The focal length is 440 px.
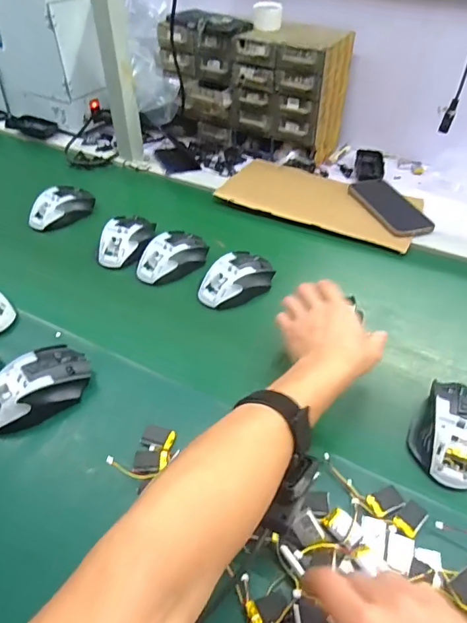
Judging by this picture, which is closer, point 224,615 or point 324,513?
point 224,615

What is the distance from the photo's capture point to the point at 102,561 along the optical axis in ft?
0.691

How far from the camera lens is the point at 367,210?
0.746 m

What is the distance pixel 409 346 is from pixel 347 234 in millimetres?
238

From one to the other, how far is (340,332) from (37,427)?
327 mm

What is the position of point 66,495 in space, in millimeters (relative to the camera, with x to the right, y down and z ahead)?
(-158, 175, 414)

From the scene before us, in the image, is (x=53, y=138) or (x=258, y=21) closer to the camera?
(x=258, y=21)

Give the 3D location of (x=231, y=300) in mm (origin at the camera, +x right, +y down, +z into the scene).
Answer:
(-2, -15, 589)

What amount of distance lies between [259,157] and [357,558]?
0.750 m

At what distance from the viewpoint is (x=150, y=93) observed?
0.848 meters

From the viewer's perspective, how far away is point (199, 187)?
824 millimetres

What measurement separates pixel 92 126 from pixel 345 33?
56.3 cm

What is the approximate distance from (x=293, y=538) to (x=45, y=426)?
273 mm

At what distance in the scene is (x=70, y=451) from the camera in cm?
44.4

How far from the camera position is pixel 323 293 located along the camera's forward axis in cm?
48.0

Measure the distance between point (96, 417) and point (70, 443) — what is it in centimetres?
3.8

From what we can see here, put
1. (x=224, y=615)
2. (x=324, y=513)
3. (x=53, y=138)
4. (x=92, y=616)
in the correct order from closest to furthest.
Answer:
(x=92, y=616) < (x=224, y=615) < (x=324, y=513) < (x=53, y=138)

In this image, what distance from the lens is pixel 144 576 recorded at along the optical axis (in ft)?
0.680

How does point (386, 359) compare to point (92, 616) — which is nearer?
point (92, 616)

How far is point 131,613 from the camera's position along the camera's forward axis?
19.5 centimetres

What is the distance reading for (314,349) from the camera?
407 mm

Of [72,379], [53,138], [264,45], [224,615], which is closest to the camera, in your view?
[224,615]

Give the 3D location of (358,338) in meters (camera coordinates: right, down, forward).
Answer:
(0.122, 0.027, 0.425)
